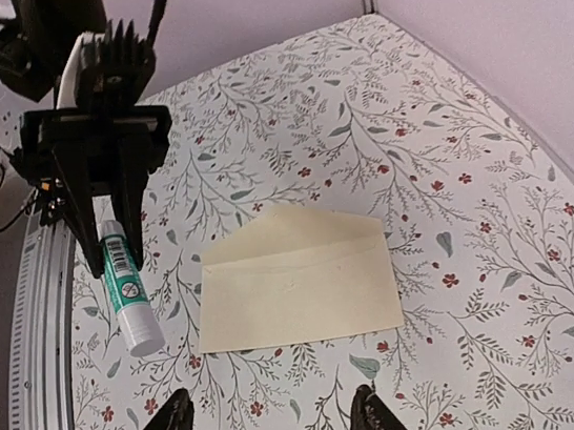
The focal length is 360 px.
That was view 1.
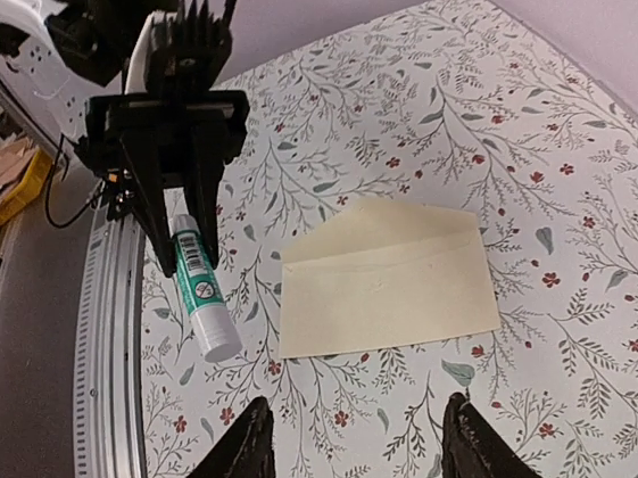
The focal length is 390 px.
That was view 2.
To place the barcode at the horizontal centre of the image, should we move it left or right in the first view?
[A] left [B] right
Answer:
B
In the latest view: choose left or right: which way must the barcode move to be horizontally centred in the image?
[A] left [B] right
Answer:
B
